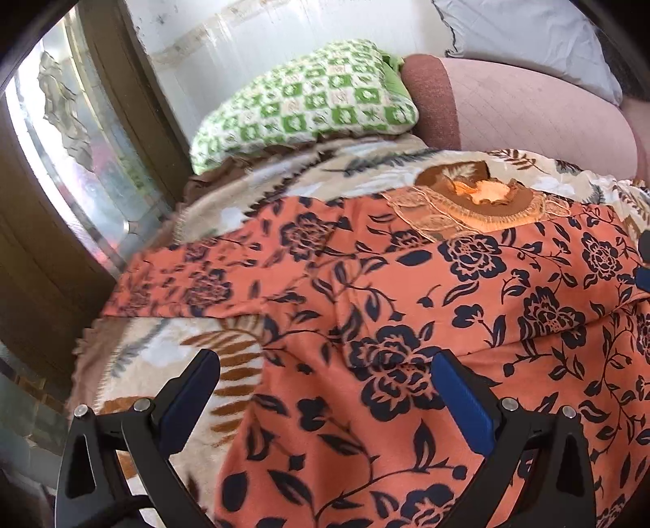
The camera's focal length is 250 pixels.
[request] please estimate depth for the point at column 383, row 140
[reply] 16.0 inches
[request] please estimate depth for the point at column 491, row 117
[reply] 13.7 inches
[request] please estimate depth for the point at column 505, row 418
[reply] 2.1 inches
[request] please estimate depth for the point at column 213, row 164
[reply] 19.0 inches
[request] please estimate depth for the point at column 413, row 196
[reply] 11.6 inches
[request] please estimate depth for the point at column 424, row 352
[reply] 6.3 inches
